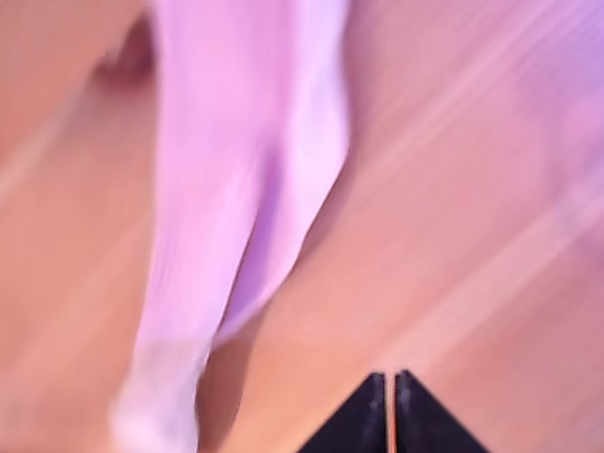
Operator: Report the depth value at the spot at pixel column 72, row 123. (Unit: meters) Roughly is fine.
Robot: 0.25 m
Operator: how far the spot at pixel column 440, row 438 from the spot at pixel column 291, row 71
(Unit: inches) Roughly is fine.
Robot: 6 in
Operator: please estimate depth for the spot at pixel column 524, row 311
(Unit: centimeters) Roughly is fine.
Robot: 20 cm
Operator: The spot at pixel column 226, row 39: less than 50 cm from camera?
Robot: yes
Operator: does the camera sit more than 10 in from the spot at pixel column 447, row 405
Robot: no
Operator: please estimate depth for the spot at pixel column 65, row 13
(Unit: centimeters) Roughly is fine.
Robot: 25 cm
